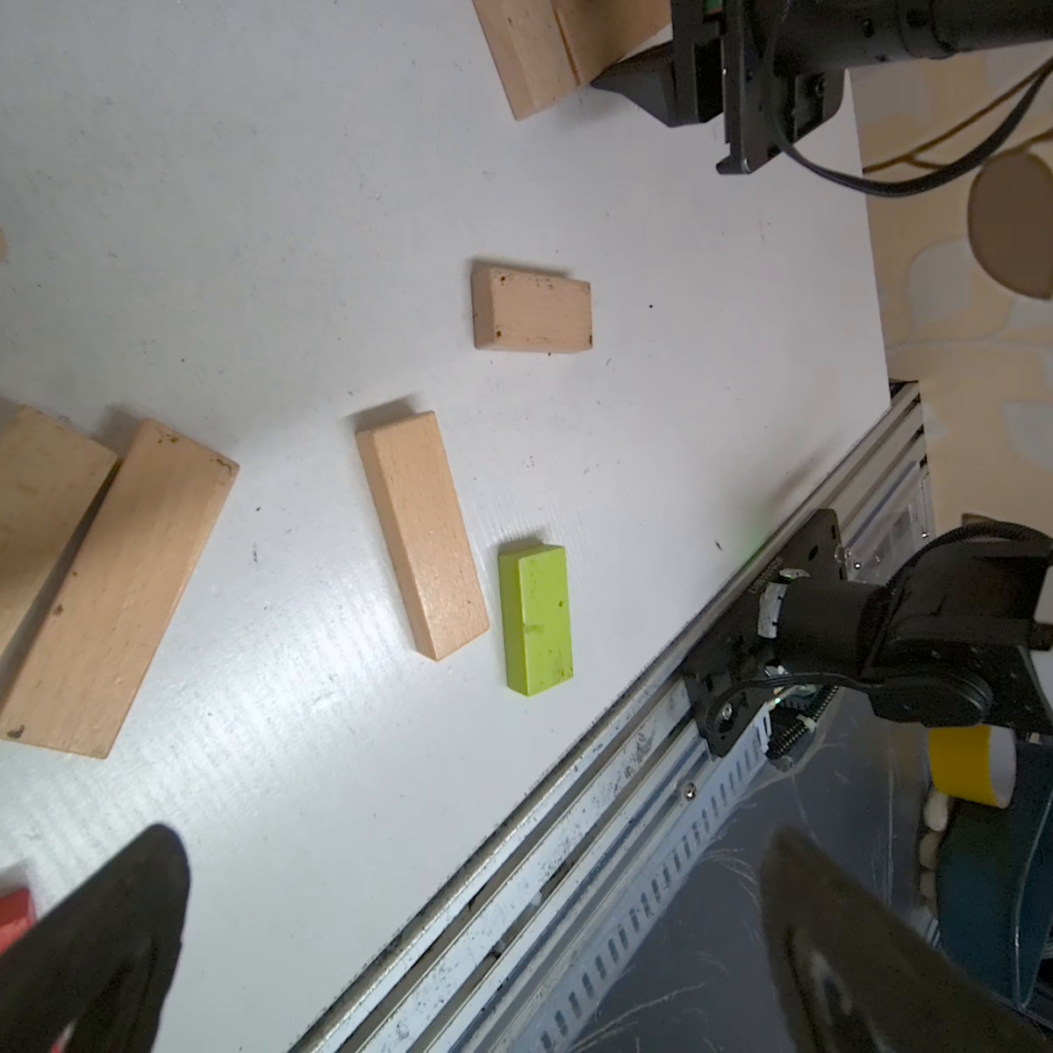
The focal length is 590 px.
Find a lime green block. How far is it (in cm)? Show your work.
Location: (533, 568)
Edge pixels: (531, 547), (540, 692)
Size in the image = sqrt((540 - 531)**2 + (692 - 547)**2) = 145 px
Actual size ~ 6.1 cm
Depth = focal length * actual size / size in the image = 590 * 6.1 / 145 = 24.8 cm
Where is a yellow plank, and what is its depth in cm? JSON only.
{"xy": [64, 707], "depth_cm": 15.9}
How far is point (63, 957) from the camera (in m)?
0.068
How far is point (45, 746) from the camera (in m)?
0.157
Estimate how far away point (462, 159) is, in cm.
24.0
